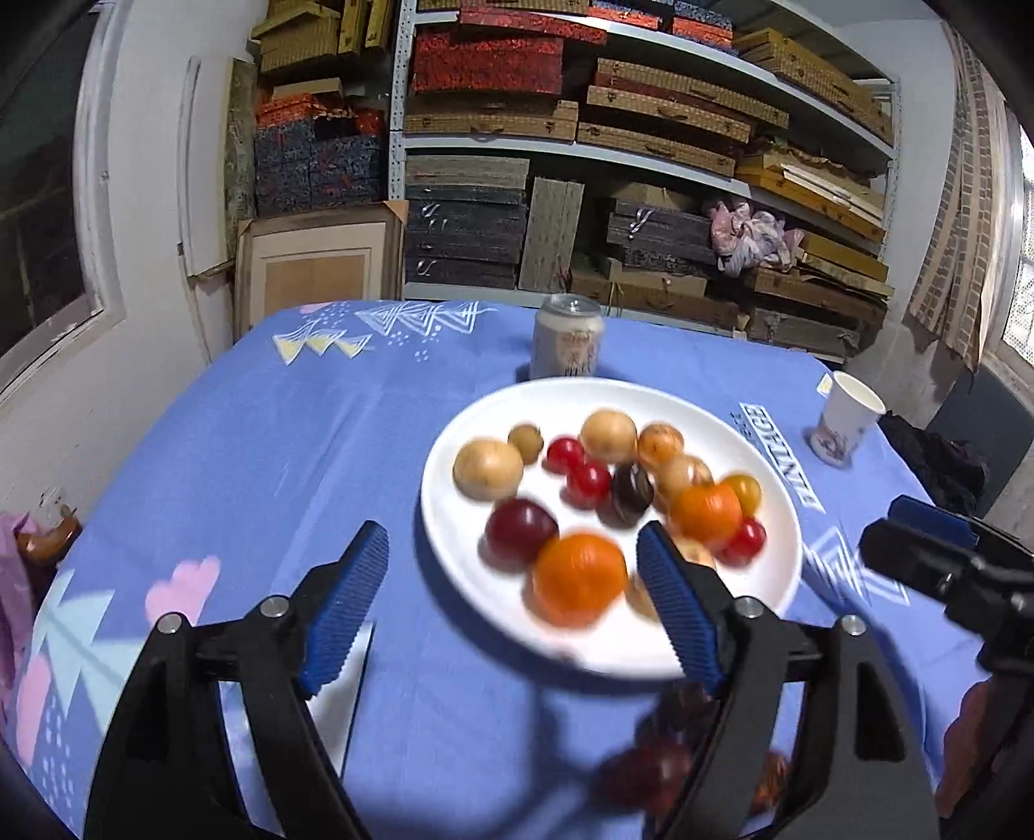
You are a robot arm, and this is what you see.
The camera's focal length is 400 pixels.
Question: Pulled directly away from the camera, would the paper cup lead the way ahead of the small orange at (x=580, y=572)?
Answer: yes

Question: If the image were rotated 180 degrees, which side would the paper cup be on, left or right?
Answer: left

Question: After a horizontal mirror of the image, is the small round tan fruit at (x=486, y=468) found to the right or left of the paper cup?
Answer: right

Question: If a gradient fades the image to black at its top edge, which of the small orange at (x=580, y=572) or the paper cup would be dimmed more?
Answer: the paper cup

